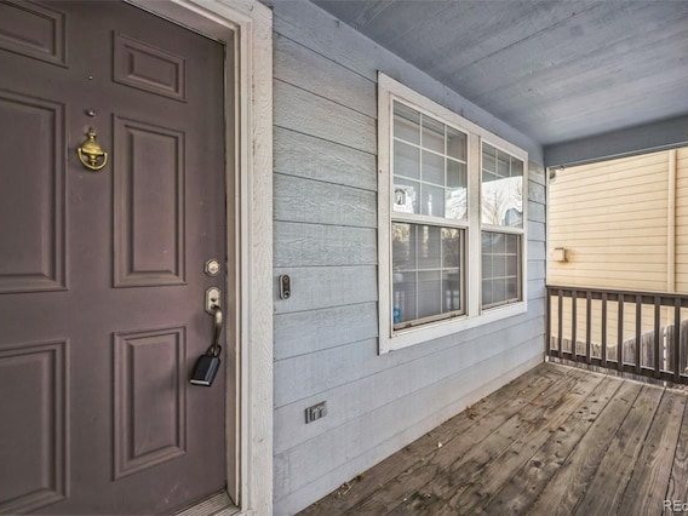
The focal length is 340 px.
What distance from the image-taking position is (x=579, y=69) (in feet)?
7.06

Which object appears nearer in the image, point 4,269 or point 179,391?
point 4,269

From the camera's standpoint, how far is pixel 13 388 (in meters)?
1.08

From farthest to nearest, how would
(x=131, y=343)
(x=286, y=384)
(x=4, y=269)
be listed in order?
(x=286, y=384) → (x=131, y=343) → (x=4, y=269)

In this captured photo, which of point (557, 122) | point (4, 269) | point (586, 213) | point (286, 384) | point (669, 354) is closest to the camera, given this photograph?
point (4, 269)

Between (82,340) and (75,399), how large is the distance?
19 cm

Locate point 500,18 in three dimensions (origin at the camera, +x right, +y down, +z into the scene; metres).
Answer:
(0.79, -1.20, 1.71)

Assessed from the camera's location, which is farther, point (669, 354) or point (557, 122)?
point (669, 354)

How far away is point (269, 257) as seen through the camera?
4.82 ft

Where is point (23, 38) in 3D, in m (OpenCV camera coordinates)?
(-0.98, -0.67, 1.08)

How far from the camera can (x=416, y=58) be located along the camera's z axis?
209 cm

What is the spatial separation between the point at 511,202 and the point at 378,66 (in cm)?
194

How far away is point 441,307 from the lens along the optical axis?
8.18 feet

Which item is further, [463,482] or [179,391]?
[463,482]

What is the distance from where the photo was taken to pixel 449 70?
221 centimetres

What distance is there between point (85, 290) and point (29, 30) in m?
0.82

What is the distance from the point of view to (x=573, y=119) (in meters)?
2.93

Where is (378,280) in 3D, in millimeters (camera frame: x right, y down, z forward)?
(198, 127, 1951)

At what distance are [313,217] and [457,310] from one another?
151 centimetres

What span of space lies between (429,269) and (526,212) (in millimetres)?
1607

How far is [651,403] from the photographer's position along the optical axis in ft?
8.72

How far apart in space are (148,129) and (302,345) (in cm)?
108

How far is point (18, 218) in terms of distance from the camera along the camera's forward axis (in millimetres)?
1084
